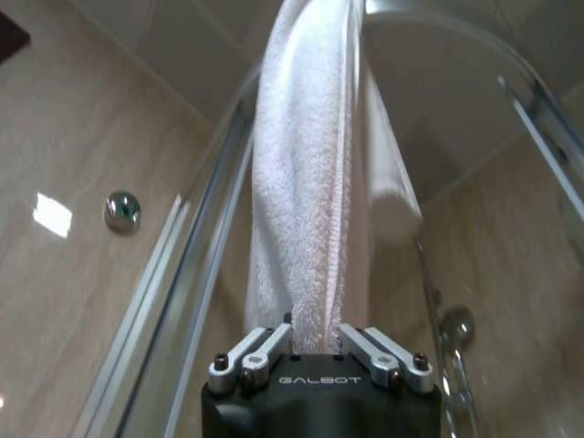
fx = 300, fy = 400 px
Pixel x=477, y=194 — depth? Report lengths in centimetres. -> 107.8 centimetres
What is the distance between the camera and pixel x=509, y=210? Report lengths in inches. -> 38.1 inches
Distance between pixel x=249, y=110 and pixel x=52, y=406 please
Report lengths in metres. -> 0.645 metres
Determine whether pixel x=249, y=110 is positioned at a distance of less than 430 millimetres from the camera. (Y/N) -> N
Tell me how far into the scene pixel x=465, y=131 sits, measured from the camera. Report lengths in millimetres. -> 1051 millimetres
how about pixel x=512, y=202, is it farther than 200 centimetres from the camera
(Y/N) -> N
